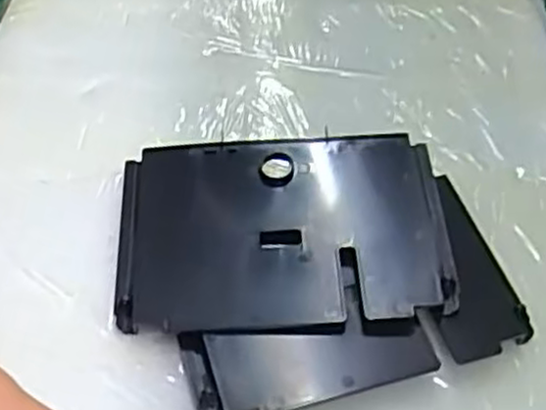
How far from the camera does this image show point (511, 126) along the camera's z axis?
0.507m

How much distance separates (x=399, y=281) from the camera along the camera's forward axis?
0.406 m

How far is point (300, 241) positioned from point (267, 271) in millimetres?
26

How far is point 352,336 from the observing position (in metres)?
0.406

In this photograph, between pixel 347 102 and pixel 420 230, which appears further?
pixel 347 102

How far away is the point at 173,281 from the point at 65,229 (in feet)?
0.274

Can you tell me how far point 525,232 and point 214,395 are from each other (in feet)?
0.696

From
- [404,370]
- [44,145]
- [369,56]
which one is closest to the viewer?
[404,370]

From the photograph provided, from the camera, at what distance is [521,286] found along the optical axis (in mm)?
446

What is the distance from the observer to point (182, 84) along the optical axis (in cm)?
52.7

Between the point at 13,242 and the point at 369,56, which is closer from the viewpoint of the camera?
the point at 13,242

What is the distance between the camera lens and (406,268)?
412 millimetres

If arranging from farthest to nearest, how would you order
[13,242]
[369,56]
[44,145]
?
[369,56] → [44,145] → [13,242]

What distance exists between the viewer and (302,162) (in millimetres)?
460

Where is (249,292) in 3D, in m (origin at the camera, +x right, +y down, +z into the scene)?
(-0.013, 0.047, 0.408)

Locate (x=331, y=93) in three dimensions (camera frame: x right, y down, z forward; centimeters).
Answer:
(4.0, -7.6, 52.3)

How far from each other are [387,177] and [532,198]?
0.313 ft

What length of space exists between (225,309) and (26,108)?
0.222 metres

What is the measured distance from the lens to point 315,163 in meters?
0.462

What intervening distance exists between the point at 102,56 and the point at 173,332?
0.240 m

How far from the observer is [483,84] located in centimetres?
53.0

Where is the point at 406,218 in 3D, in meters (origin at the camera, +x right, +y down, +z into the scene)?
(0.075, 0.007, 0.432)

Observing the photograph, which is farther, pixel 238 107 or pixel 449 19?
pixel 449 19
